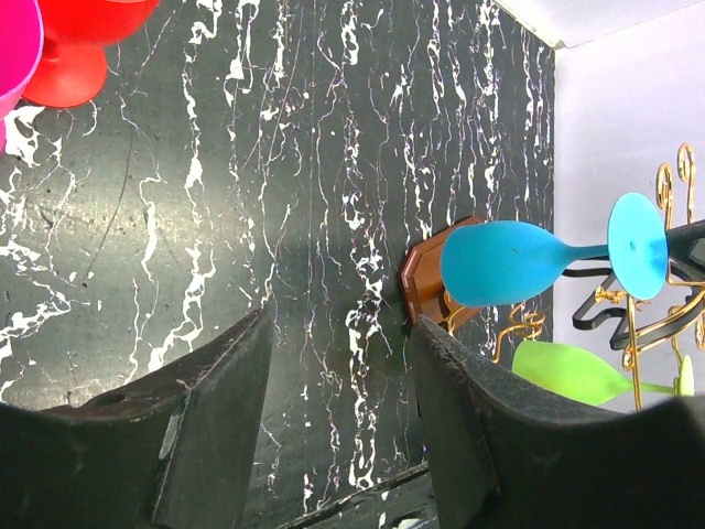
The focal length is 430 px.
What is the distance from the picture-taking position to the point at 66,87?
0.309 metres

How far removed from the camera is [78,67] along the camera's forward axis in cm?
31.3

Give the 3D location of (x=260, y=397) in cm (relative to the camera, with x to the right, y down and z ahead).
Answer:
(-2.6, 4.0, 13.3)

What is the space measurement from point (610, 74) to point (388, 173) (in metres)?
0.594

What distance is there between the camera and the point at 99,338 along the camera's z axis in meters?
0.326

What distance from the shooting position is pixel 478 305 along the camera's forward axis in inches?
16.21

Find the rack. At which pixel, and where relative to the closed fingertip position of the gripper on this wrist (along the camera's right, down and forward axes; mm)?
[424, 289], offset (104, 9, 403)

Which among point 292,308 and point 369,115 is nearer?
point 292,308

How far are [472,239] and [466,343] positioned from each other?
0.964 ft

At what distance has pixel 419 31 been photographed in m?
0.572

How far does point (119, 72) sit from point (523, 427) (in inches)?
15.12

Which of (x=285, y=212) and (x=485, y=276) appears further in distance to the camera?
(x=285, y=212)

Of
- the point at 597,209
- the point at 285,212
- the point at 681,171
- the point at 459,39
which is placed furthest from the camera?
the point at 597,209

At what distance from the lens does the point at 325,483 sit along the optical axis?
0.470m

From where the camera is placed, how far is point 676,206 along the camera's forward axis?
721 millimetres

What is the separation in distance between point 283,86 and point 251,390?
384mm

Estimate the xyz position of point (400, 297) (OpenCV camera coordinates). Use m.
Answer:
(0.071, 0.037, 0.548)

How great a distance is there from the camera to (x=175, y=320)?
0.364 metres
